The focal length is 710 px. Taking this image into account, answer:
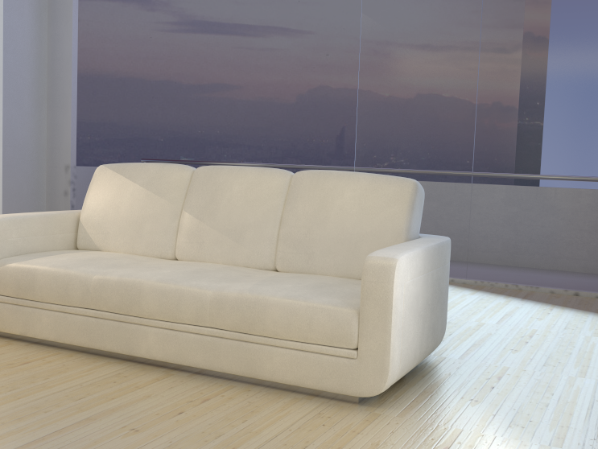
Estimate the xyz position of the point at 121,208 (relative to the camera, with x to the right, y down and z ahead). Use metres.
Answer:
(-0.94, -0.08, 3.80)

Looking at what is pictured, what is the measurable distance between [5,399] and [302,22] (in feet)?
31.0

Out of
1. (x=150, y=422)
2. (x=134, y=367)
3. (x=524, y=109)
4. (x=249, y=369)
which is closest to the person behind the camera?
(x=150, y=422)

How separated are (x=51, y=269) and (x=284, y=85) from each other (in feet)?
27.3

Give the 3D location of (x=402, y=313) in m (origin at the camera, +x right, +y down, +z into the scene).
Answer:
(0.39, 0.33, 2.64)

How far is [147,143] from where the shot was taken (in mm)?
10768

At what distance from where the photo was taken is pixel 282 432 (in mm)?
2341

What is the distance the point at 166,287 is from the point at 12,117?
4.81 m

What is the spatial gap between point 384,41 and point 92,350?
3673 millimetres

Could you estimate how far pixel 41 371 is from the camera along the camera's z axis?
293 cm

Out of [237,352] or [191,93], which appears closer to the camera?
[237,352]

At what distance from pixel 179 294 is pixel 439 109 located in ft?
11.0

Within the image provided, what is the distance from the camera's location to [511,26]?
5340 millimetres

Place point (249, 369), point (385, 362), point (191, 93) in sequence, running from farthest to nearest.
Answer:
point (191, 93)
point (249, 369)
point (385, 362)

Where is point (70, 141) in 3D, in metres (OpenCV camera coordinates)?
(-2.31, -0.84, 7.30)

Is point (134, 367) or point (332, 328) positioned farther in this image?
point (134, 367)

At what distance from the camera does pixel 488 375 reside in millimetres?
3075

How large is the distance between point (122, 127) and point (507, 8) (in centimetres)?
677

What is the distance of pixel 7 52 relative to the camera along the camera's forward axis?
693 cm

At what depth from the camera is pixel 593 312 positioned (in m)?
4.59

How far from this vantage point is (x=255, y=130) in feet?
36.5

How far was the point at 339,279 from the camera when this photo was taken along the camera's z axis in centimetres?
311
